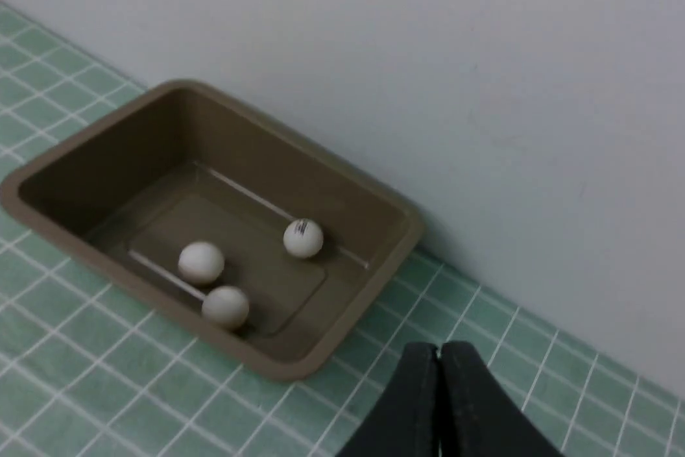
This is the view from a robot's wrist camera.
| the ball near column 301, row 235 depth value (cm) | 55 |
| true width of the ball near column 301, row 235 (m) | 0.04 |
